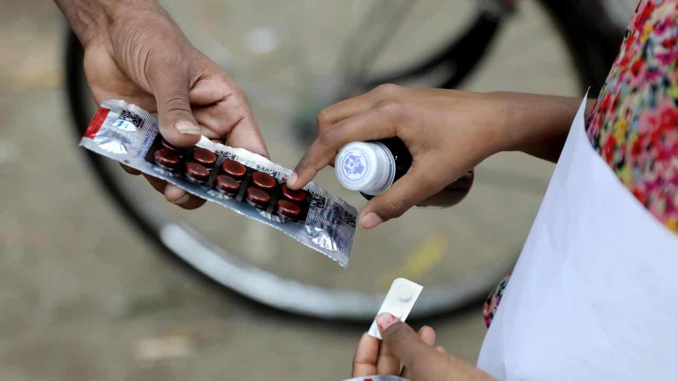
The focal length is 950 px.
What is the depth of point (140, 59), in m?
0.551
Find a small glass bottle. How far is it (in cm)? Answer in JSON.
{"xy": [387, 170], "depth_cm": 46.2}
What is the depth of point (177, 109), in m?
0.495
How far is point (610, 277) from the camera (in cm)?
38.1
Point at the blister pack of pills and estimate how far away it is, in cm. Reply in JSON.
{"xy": [224, 179], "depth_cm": 48.6}
